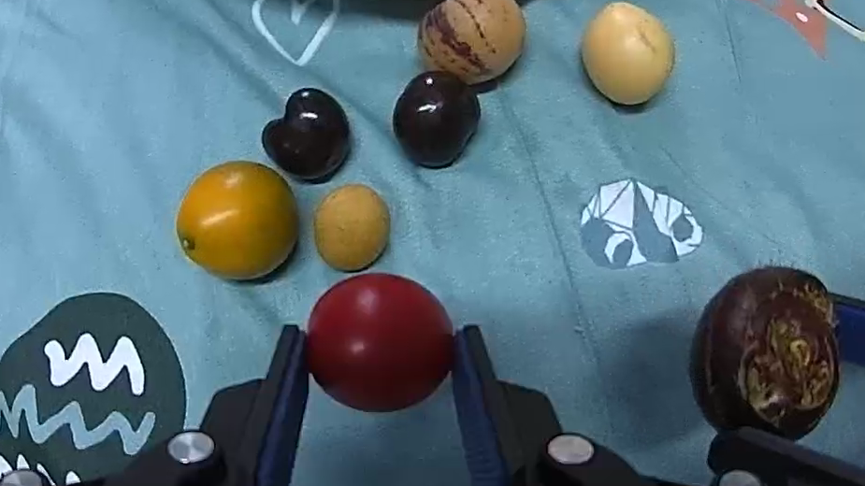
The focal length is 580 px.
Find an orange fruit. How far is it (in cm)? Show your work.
Position in the image: (238, 219)
Opposite edges: (176, 221), (298, 221)
Apparent size = 298 − 176 = 122 px
Actual size ≈ 3.8 cm
Depth = focal length × actual size / apparent size = 580 × 3.8 / 122 = 18.1 cm
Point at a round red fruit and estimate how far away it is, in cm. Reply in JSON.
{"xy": [381, 340], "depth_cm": 11.4}
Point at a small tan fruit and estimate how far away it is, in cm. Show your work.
Position in the image: (351, 225)
Opposite edges: (312, 228), (390, 228)
Apparent size = 390 − 312 = 78 px
Actual size ≈ 2.5 cm
Depth = focal length × actual size / apparent size = 580 × 2.5 / 78 = 18.6 cm
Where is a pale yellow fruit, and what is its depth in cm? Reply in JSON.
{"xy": [627, 52], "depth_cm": 18.9}
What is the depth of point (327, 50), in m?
0.234
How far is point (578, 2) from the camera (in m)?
0.230
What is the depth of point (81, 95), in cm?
23.5
